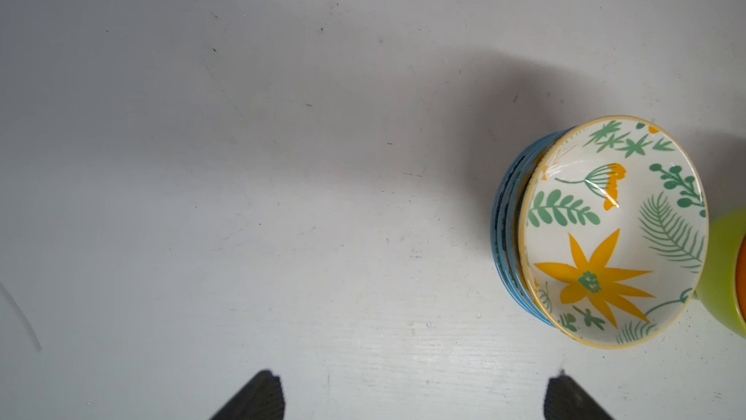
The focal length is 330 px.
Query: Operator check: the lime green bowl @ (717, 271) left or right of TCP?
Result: Right
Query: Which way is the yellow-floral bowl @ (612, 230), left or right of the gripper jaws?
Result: Right
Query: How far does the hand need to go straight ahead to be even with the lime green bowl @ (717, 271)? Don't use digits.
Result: One hundred forty-nine millimetres
